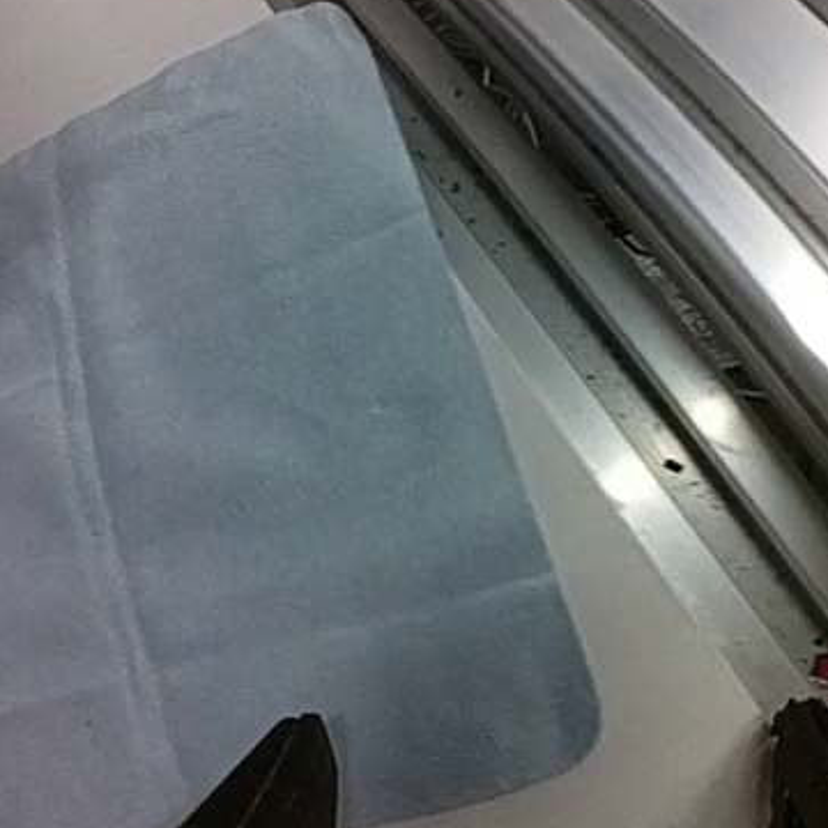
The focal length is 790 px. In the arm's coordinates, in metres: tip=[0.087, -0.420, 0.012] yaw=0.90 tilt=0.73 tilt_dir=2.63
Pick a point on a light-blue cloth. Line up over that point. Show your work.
Light-blue cloth: at (189, 486)
Where the gripper would land: (534, 750)
Error right in the image ~ -0.055 m
Error up in the image ~ 0.038 m
Image right, in the arm's axes = (cos(yaw), sin(yaw)) = (cos(0.90), sin(0.90)) = (0.622, 0.783)
Image up, in the arm's axes = (-sin(yaw), cos(yaw)) = (-0.783, 0.622)
Move = error right * image right + error up * image up = -0.055 * (0.622, 0.783) + 0.038 * (-0.783, 0.622) = (-0.064, -0.019) m
New position = tip + move = (0.087, -0.420) + (-0.064, -0.019) = (0.023, -0.439) m
Distance to move = sqrt((-0.064)**2 + (-0.019)**2) = 0.067 m
Lined up already (within 0.02 m)? 0.067 >= 0.02, so no
